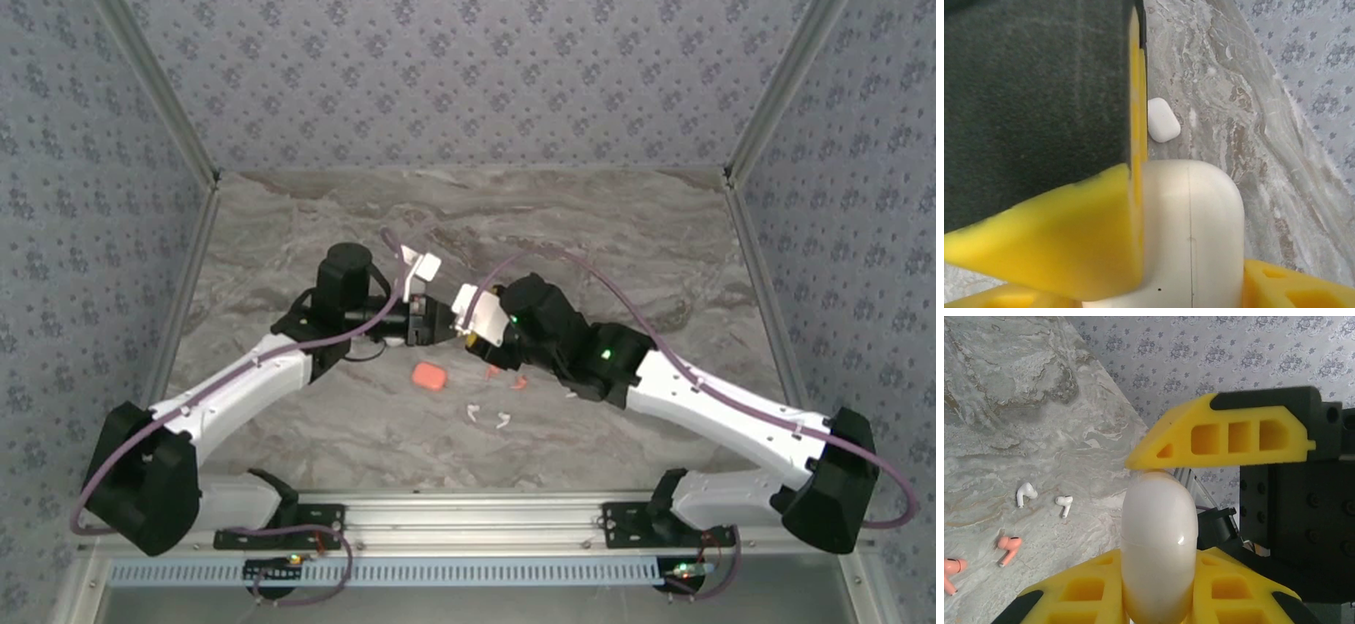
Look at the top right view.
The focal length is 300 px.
Using the gripper's own axes, the move from the fingertips to the case at (1193, 239) is 0 in to the right, 1 in up and 0 in back.
